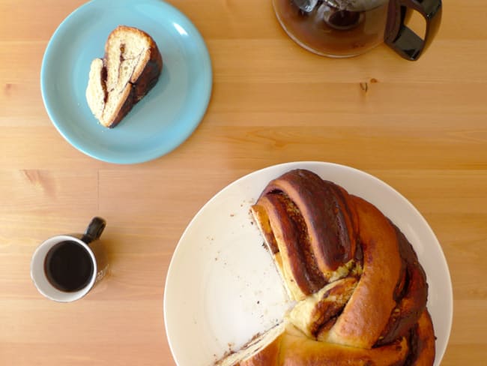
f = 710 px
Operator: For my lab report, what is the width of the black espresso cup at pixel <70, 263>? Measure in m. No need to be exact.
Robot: 0.07 metres
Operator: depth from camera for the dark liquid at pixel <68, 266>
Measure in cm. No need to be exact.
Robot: 71 centimetres
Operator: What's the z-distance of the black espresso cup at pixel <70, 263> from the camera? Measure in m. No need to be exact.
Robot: 0.71 metres
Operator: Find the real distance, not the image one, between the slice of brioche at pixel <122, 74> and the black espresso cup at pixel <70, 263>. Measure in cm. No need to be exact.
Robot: 20 centimetres
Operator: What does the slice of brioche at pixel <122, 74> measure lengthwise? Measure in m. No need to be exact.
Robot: 0.10 metres
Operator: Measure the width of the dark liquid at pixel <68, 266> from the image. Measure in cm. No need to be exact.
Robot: 5 centimetres
